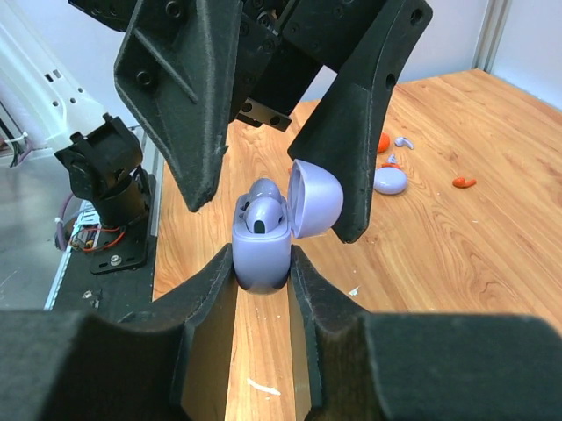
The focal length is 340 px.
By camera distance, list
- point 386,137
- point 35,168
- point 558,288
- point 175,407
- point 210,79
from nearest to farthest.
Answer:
point 175,407 < point 210,79 < point 558,288 < point 386,137 < point 35,168

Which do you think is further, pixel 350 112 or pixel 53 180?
pixel 53 180

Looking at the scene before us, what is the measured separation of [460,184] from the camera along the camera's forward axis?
47.8 centimetres

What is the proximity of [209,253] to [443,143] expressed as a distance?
1.376 feet

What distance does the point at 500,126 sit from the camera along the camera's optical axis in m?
0.583

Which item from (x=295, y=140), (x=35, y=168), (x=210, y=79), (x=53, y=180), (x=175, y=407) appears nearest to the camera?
(x=175, y=407)

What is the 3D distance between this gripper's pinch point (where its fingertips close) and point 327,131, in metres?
0.069

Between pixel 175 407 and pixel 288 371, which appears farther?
pixel 288 371

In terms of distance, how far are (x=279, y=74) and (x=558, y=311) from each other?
0.357 m

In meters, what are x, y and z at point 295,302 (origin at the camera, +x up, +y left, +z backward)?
(-0.026, -0.005, -0.096)

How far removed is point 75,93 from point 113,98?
1.106 ft

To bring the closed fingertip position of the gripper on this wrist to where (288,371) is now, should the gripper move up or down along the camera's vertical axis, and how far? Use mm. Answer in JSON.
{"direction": "down", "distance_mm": 133}

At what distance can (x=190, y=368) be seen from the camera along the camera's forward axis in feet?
0.211

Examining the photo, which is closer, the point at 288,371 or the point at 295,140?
the point at 295,140

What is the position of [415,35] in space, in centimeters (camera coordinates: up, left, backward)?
(8.3, -6.6, -16.2)

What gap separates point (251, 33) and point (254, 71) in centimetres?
1.7

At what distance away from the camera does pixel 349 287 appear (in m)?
0.380

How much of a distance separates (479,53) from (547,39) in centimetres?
15.3

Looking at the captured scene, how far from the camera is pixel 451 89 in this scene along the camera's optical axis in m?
0.706

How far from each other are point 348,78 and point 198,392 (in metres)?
0.148

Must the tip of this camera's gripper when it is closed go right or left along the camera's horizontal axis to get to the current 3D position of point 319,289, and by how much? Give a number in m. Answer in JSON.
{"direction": "right", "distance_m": 0.018}

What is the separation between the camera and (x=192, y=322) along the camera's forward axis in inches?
2.75

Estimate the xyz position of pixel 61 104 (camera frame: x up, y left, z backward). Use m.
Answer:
(0.112, 0.236, -0.366)

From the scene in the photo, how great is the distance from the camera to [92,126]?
1.280 ft

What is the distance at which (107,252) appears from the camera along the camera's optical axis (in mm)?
449

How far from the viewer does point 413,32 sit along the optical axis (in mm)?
160

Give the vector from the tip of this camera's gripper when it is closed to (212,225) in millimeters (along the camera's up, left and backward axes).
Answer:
(-5, 85, -328)
